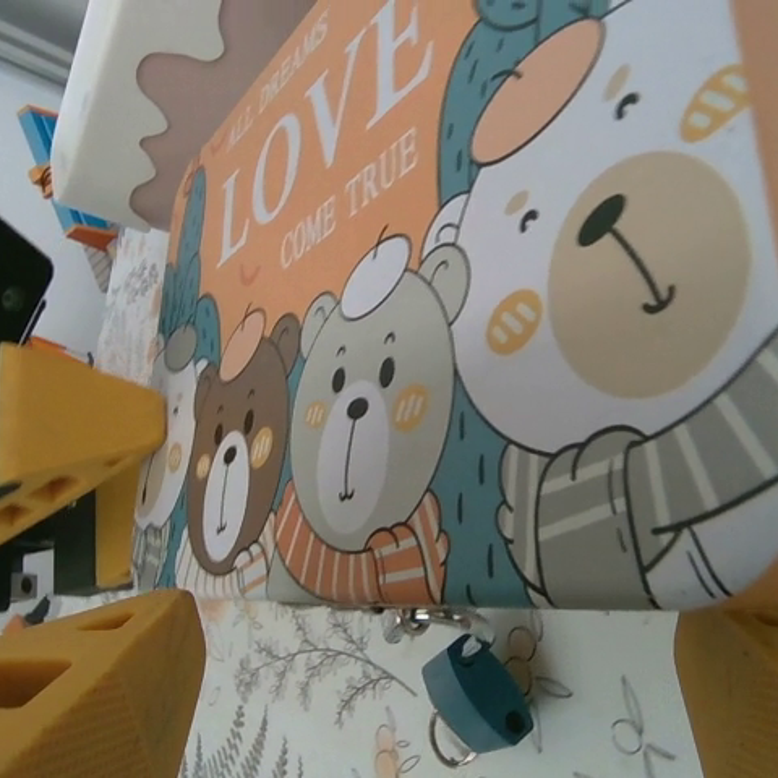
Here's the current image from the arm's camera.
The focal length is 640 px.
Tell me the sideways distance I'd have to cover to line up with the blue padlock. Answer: 0.8 cm right, more or less.
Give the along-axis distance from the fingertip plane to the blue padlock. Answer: Roughly 2.4 cm.
